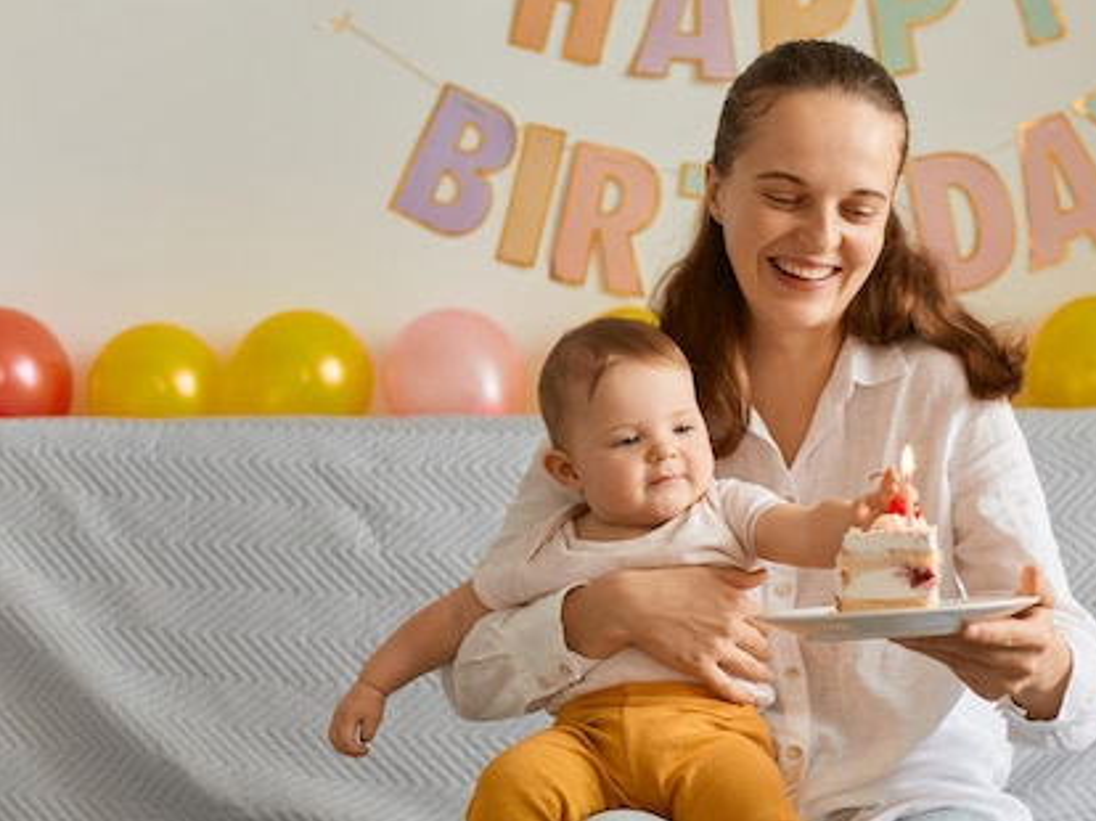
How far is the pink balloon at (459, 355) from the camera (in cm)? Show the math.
Endpoints: (380, 368), (522, 367)
Actual size ≈ 19.8 cm
Size in the image = √((522 - 380)² + (368 - 367)²) = 142 px
Focal length ≈ 2100 px
Depth = focal length × actual size / size in the image = 2100 × 19.8 / 142 = 292.8 cm
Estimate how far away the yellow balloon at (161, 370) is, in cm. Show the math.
Endpoints: (88, 370), (220, 370)
Actual size ≈ 18.4 cm
Size in the image = 220 - 88 = 132 px
Depth = focal length × actual size / size in the image = 2100 × 18.4 / 132 = 292.7 cm
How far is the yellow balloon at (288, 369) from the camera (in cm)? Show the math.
Endpoints: (223, 371), (374, 371)
Actual size ≈ 20.9 cm
Size in the image = 374 - 223 = 151 px
Depth = focal length × actual size / size in the image = 2100 × 20.9 / 151 = 290.7 cm
